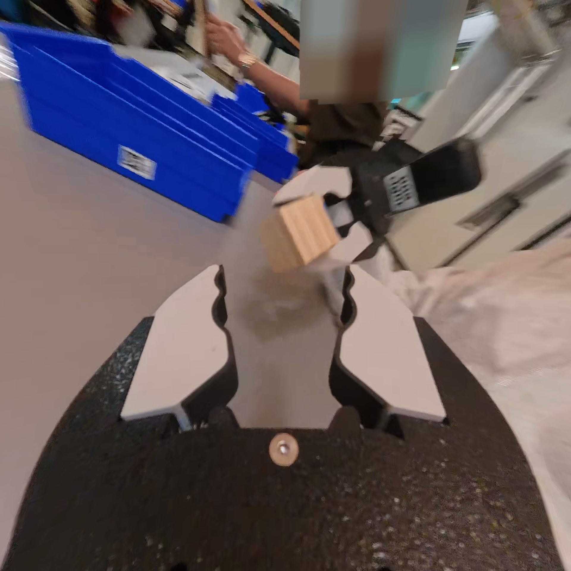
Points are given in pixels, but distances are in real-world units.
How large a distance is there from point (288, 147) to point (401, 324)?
0.961 m

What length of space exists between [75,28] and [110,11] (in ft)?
1.629

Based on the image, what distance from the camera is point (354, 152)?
891mm

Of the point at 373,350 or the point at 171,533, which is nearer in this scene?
the point at 171,533

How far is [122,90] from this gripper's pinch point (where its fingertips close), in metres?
0.538

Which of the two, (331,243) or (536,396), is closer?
(331,243)

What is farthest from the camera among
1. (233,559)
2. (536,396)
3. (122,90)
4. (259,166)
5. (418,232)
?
(418,232)

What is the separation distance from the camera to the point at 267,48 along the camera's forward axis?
2.231 m

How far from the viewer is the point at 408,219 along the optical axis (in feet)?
12.024

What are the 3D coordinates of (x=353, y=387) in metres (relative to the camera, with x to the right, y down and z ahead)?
(0.019, 0.029, 0.068)

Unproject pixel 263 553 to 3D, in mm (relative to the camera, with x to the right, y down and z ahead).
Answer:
(-3, 42, 37)

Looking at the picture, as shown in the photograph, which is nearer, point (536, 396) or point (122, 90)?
point (536, 396)

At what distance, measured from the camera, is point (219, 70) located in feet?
15.112

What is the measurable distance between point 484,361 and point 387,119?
179.5cm

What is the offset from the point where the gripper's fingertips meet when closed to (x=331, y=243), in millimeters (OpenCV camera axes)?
(33, -19, 27)

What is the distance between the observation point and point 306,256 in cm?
15.7

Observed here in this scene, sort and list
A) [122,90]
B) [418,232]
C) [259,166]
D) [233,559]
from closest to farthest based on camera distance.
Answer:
[233,559] < [122,90] < [259,166] < [418,232]

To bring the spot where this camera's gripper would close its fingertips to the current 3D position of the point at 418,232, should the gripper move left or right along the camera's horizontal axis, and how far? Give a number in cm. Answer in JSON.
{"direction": "right", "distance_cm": 189.8}

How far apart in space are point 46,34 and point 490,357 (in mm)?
658

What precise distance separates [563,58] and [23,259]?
4.710 meters

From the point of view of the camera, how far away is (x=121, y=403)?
6.1cm

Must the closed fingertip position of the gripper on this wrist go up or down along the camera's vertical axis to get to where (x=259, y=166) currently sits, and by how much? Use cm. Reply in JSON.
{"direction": "up", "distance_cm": 36.2}

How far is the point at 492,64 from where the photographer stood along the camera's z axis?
2882 mm

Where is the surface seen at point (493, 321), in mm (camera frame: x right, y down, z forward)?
(253, 44, 292)

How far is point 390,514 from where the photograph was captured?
4.1 centimetres

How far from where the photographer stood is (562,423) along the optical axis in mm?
208

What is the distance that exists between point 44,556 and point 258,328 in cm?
26.1
